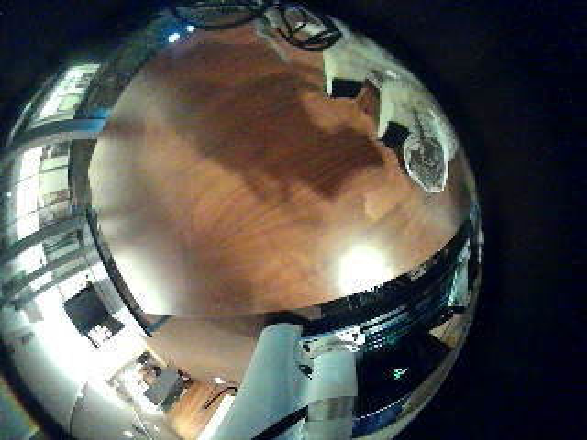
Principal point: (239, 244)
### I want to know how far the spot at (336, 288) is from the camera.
I'd say 136 millimeters.

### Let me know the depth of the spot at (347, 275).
Around 127 millimeters.

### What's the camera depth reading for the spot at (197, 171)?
It's 153 millimeters away.

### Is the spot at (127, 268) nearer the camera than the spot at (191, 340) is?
yes

